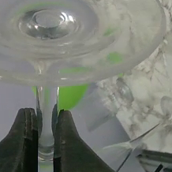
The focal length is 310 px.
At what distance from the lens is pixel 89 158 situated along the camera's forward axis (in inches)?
3.38

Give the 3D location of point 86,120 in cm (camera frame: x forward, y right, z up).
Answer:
(89.6, 0.0, -9.8)

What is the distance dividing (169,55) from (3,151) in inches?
13.70

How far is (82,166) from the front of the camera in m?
0.080

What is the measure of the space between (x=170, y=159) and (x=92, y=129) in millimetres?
309

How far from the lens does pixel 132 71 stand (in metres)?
0.558

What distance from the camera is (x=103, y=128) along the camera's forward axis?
35.44 inches

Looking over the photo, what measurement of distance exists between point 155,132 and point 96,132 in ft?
0.917

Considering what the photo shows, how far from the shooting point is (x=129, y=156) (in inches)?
35.41

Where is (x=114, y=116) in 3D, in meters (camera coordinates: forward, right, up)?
(0.894, 0.080, -0.086)

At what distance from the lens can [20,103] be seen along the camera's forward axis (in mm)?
889

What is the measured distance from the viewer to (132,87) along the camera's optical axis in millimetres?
605

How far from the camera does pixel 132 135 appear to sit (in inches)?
32.09

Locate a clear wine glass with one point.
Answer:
[47, 26]
